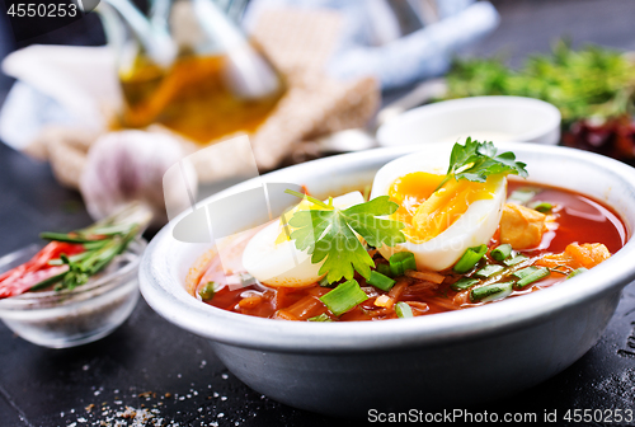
### I'm trying to figure out if the white ceramic bowl at 475,122 or the green onion slice at 344,298 is closer to the camera. Which?
a) the white ceramic bowl b) the green onion slice
b) the green onion slice

### Guess how far the boiled egg half at 438,207 is from the lens.
a) 1336 mm b) 501 mm c) 818 mm d) 307 mm
d) 307 mm

### Distance of the spot at pixel 489,353 from the lens?
a) 130 mm b) 63 mm c) 30 mm d) 269 mm
d) 269 mm

### Which sits in front relative to the camera, the spot at pixel 291,346 or the spot at pixel 438,233?
a) the spot at pixel 438,233 b) the spot at pixel 291,346
b) the spot at pixel 291,346

